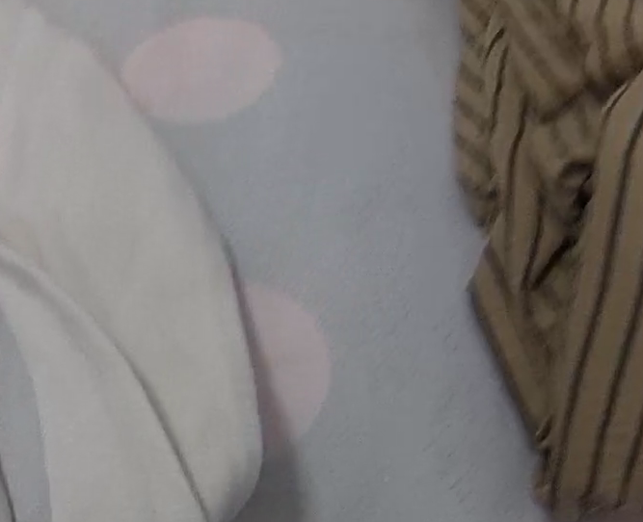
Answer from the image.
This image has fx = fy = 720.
(1) Estimate how far pixel (x=278, y=429) lies from pixel (x=17, y=269) in the physical scene.
Solution: 4.2 inches
(2) I want to know how far pixel (x=4, y=37) is from the camera.
Solution: 12.6 inches
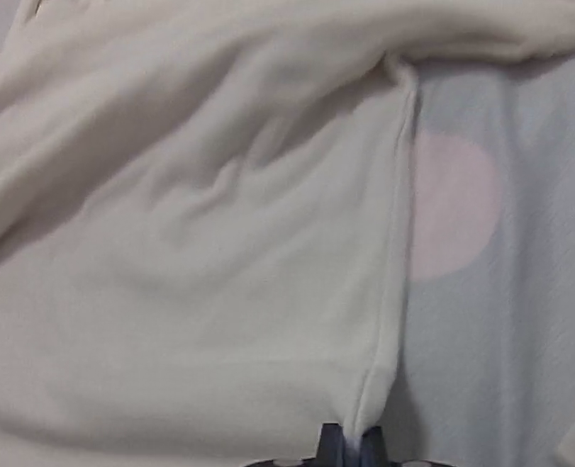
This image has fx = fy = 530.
(3) Estimate how far pixel (x=268, y=361) lies from pixel (x=15, y=155) in the physical scene.
Solution: 9.7 inches
(4) I want to know how far pixel (x=396, y=342) is from the camera.
Solution: 8.2 inches
